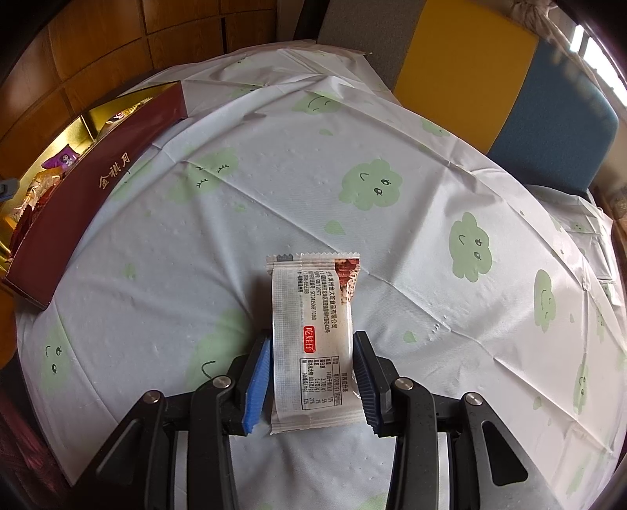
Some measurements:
From the viewpoint of this photo, the white snack packet at <313, 314> is 11.1 cm away.
From the viewpoint of this photo, the tablecloth at <392, 219> is 16.2 cm away.
From the viewpoint of this photo, pixel <400, 368> is 11.8 cm away.
From the viewpoint of this photo, pixel <424, 295> is 13.8 cm away.
From the viewpoint of this photo, pixel <124, 355> is 10.3 cm away.
From the viewpoint of this photo, pixel <466, 400> is 6.4 cm away.
